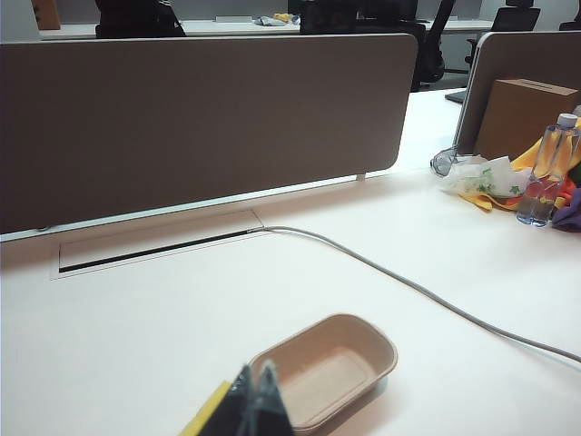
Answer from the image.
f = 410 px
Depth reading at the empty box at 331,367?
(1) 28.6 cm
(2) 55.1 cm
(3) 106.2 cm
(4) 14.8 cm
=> 2
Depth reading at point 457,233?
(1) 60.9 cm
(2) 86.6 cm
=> 2
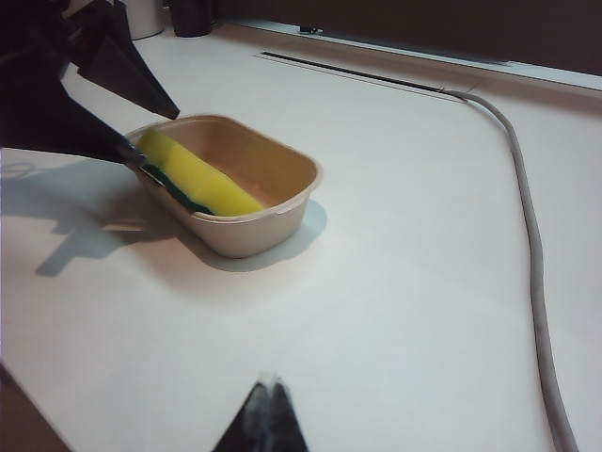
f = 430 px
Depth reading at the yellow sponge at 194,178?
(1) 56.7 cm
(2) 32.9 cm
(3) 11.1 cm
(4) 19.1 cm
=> 2
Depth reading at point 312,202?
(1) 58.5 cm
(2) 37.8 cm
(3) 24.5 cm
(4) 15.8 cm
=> 2
